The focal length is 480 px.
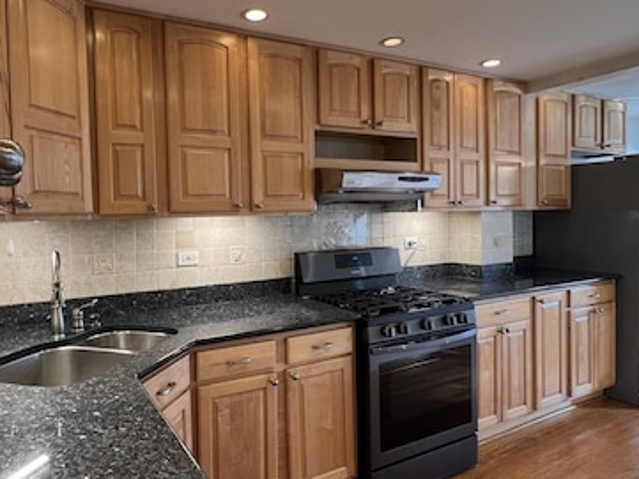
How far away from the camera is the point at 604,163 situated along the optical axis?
12.2 feet

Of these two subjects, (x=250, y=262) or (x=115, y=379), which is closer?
(x=115, y=379)

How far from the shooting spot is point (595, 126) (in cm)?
399

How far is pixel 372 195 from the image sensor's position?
2.71 m

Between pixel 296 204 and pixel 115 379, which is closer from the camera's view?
pixel 115 379

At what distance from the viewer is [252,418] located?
6.76 ft

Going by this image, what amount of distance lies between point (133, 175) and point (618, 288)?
3.43 meters

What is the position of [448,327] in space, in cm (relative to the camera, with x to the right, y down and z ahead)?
(64, 45, 261)

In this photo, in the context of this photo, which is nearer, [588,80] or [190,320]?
[190,320]

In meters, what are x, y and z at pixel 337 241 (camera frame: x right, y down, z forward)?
(0.09, 0.01, 3.01)

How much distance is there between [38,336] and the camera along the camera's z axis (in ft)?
5.74

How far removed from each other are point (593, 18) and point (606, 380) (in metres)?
2.53

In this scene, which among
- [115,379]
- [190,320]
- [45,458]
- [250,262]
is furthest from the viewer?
[250,262]

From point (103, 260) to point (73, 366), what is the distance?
59 centimetres

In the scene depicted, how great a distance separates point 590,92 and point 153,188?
11.2ft

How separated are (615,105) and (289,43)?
2990 millimetres

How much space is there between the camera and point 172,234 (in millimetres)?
2390

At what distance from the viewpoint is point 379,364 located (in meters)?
2.36

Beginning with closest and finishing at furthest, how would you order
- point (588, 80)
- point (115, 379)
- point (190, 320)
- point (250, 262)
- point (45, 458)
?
point (45, 458) < point (115, 379) < point (190, 320) < point (250, 262) < point (588, 80)

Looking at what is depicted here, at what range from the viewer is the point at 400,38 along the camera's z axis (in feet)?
8.25

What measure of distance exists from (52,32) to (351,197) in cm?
164

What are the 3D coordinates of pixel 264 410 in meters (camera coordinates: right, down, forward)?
(-0.26, 0.75, 2.10)

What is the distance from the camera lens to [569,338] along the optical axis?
344cm
